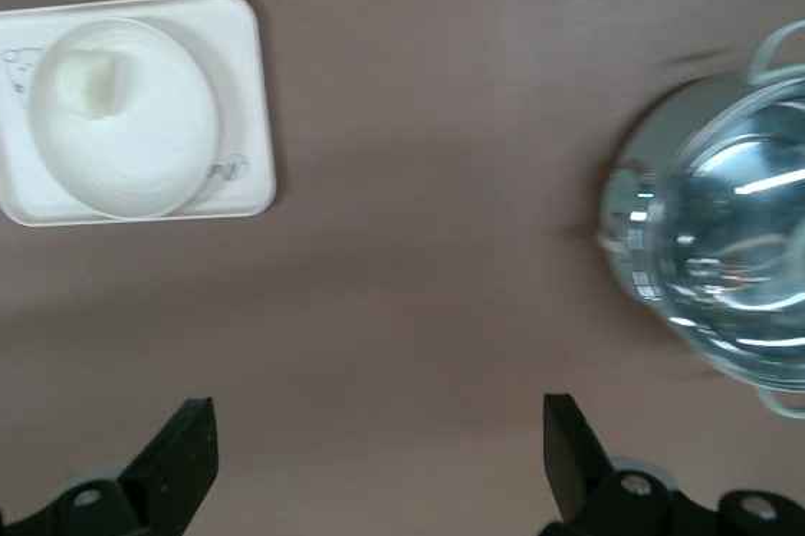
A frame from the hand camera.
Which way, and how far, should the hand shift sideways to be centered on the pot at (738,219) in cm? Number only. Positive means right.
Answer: 30.0
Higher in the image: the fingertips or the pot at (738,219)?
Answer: the pot at (738,219)
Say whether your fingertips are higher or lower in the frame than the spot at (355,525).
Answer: higher
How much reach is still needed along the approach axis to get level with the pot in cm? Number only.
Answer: 32.9
